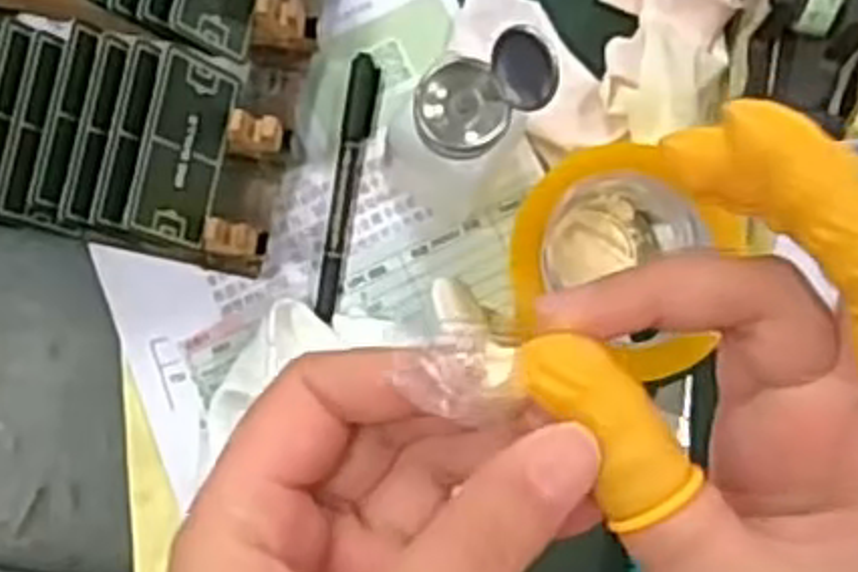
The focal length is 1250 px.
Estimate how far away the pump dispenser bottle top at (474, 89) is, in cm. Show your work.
Opposite edges: (416, 136), (556, 58)
Real size across the view: about 6.5 cm
Apparent size = sqrt((556 - 416)^2 + (136 - 58)^2) = 160 px
Depth = focal length * real size / apparent size = 1250 * 6.5 / 160 = 50.8 cm
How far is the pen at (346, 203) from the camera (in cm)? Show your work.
Opposite edges: (368, 53), (323, 323)
Real size across the view: about 13.8 cm
Apparent size = sqrt((368 - 323)^2 + (323 - 53)^2) = 274 px
Depth = focal length * real size / apparent size = 1250 * 13.8 / 274 = 63.0 cm
